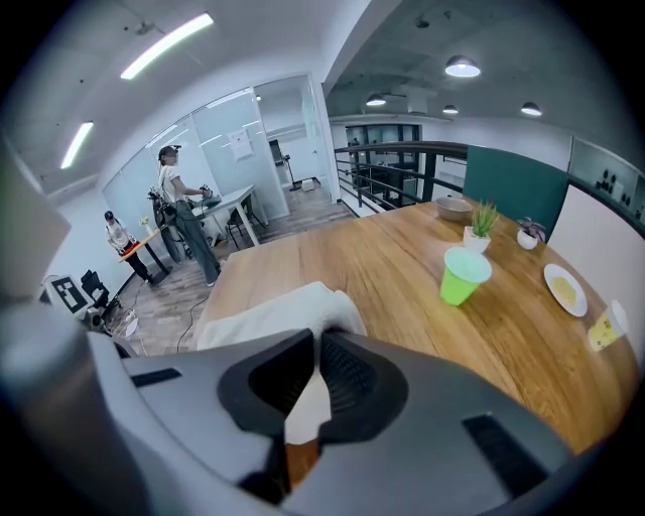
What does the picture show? A gripper pinches a white cloth at a wooden table with cups, plants, a bowl and a plate, while two people stand at other tables in a bright office-like room.
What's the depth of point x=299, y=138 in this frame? 3.84m.
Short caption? Gripper holding a white cloth at a wooden table
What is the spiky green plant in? The spiky green plant is in a small white pot on the wooden table.
